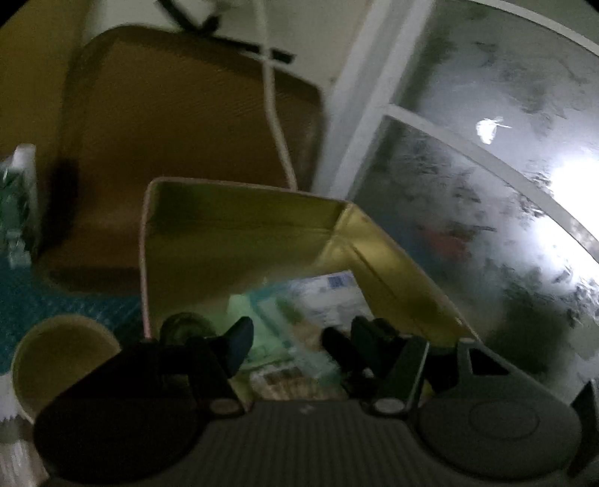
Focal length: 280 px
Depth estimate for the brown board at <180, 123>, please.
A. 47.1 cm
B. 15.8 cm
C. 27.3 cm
C
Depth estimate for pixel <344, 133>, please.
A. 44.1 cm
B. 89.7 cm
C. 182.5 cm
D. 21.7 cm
A
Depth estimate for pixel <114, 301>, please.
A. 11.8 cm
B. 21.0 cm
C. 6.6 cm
B
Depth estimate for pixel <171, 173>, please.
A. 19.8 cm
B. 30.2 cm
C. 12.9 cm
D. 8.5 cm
B
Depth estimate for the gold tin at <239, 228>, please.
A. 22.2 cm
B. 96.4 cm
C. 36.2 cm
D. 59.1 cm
C
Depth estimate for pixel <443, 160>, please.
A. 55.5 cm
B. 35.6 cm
B
